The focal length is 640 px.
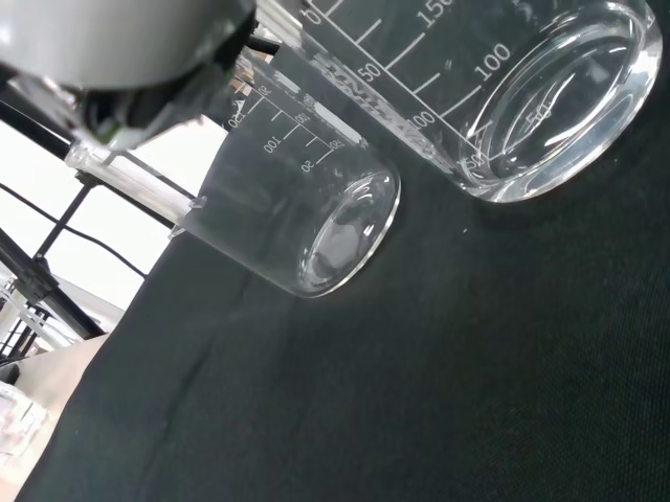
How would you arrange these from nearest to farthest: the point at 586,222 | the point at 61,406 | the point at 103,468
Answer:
the point at 586,222 → the point at 103,468 → the point at 61,406

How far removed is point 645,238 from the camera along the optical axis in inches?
5.00

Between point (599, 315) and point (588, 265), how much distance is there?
1.4cm

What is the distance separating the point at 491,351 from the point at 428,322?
2.8cm

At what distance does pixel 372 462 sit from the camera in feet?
0.514

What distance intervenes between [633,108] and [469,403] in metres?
0.078

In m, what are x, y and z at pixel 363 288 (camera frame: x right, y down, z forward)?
(0.009, 0.012, 0.210)

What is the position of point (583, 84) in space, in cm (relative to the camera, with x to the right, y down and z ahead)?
(5.9, -4.0, 15.4)

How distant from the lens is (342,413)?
17.9 cm

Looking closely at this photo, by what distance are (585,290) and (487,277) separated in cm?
3.1

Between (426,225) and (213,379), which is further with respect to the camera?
(213,379)

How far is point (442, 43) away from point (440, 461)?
0.089 meters

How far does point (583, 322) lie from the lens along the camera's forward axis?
128mm

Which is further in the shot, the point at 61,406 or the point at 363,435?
the point at 61,406

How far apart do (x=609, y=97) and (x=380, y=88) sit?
0.055m

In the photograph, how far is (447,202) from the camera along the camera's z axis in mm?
197

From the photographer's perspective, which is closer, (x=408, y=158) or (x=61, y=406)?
(x=408, y=158)

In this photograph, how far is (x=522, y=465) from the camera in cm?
12.1

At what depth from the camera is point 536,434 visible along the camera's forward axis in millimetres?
122

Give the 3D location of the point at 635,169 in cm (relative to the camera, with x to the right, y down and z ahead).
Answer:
(6.4, -1.8, 13.9)

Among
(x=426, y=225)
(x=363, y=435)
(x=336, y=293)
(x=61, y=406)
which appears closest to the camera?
(x=363, y=435)

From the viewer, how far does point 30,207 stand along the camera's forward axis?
29.47 inches

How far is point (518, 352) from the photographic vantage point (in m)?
0.137
